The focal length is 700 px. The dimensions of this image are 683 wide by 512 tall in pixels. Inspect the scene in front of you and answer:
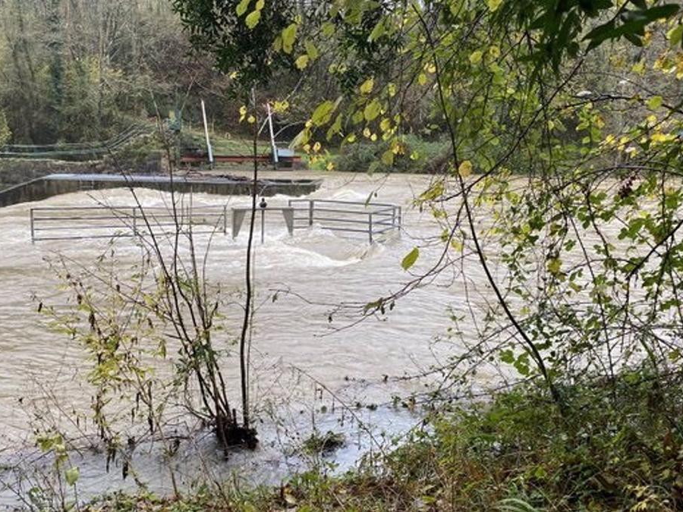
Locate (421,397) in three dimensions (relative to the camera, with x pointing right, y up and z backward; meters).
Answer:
(0.64, -1.14, -5.67)

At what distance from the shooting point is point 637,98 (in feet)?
10.9

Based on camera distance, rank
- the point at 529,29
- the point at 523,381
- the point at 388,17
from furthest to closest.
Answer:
1. the point at 523,381
2. the point at 388,17
3. the point at 529,29

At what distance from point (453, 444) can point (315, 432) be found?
1.77 meters

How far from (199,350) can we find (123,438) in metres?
1.11

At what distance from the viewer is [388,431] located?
16.2 feet

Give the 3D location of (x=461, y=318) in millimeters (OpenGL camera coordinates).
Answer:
(831, -439, -4937)

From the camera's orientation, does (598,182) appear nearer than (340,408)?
Yes

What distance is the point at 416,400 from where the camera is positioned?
5590 millimetres

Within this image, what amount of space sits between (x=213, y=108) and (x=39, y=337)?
15693 millimetres

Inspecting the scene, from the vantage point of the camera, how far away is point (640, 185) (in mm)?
3386

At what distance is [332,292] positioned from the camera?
11085 millimetres

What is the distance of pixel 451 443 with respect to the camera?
3.16 meters

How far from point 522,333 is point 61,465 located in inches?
119

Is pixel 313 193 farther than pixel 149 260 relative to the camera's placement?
Yes

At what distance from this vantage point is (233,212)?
48.5ft

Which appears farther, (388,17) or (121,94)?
(121,94)

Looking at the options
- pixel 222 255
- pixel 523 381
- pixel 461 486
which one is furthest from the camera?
pixel 222 255

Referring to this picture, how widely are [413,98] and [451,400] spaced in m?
1.93

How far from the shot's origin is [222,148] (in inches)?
1219

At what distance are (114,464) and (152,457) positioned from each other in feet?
0.89

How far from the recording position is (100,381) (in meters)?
4.35

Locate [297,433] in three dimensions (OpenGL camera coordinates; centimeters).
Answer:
(-31, -128, -504)
